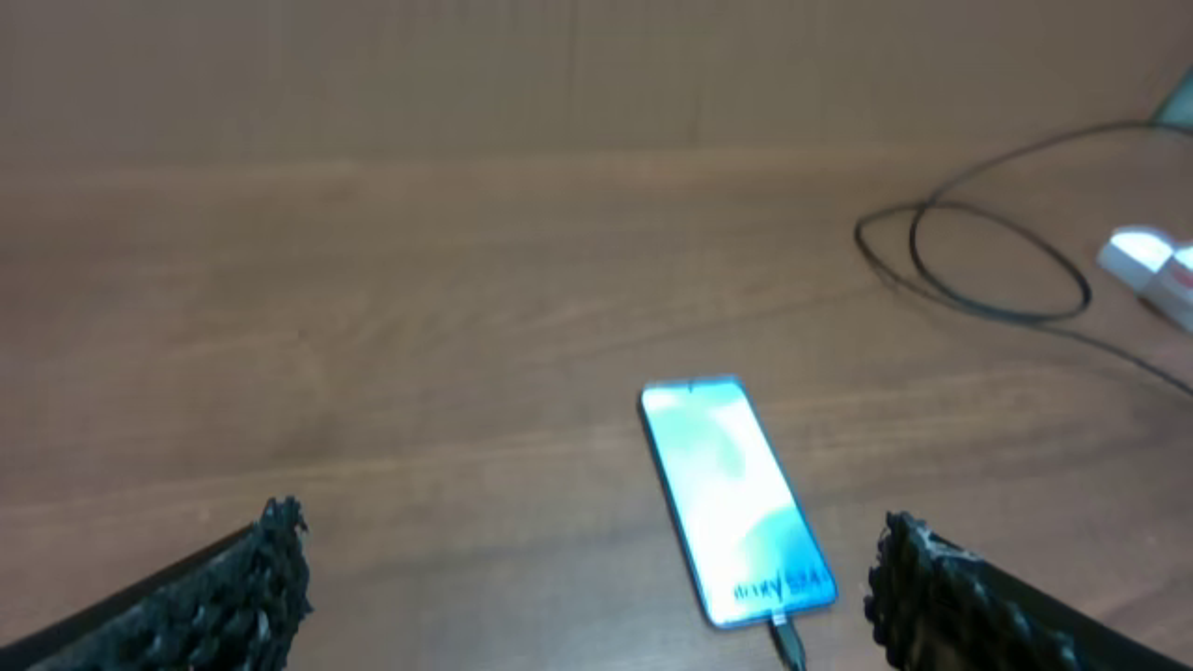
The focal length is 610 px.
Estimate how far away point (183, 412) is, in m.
0.380
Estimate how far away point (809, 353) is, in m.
0.464
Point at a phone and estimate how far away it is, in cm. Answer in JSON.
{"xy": [755, 560], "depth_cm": 33.4}
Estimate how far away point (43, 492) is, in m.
0.335
